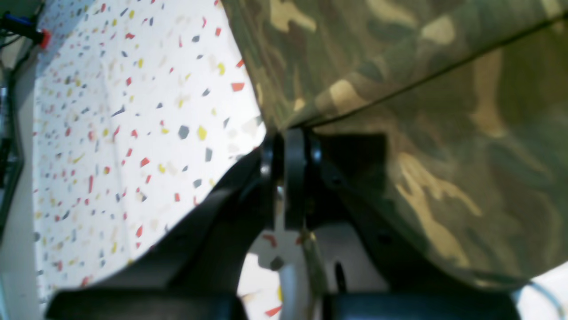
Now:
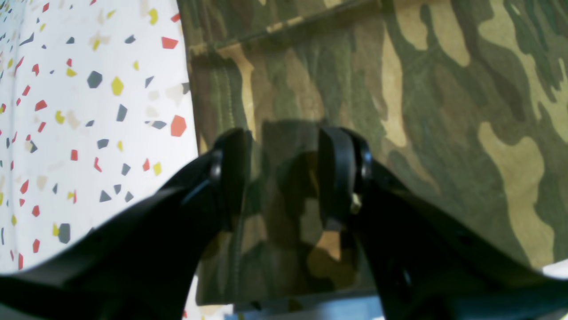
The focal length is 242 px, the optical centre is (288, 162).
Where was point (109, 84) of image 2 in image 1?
[195, 132]
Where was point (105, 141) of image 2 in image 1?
[199, 181]
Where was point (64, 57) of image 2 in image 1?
[156, 119]
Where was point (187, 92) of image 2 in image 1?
[260, 124]
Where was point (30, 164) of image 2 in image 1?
[142, 211]
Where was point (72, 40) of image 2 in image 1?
[160, 104]
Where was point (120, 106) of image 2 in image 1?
[207, 148]
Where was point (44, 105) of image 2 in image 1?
[147, 161]
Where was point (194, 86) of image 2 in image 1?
[267, 117]
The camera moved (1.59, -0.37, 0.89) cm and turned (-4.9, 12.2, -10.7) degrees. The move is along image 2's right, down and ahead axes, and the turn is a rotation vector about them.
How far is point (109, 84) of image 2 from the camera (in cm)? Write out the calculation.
Same point in image 1: (195, 132)
Lens distortion: small
Without the rotation = (195, 132) rotated by (4.9, -12.2, 10.7) degrees = (138, 82)
Disparity in x = 138 - 109 = 29 px
Pixels from centre = 138 - 288 = -150 px
Depth = (focal length · move right - pixels from centre · move ahead) / disparity = (242 · 1.59 - (-150) · 0.89) / 29 = (384.78 - (-133.5)) / 29 = 518.28 / 29 = 17.9 cm
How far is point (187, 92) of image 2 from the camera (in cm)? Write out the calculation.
Same point in image 1: (260, 124)
Lens distortion: small
Without the rotation = (260, 124) rotated by (4.9, -12.2, 10.7) degrees = (215, 90)
Disparity in x = 215 - 187 = 28 px
Pixels from centre = 215 - 288 = -73 px
Depth = (focal length · move right - pixels from centre · move ahead) / disparity = (242 · 1.59 - (-73) · 0.89) / 28 = (384.78 - (-64.97)) / 28 = 449.75 / 28 = 16.1 cm
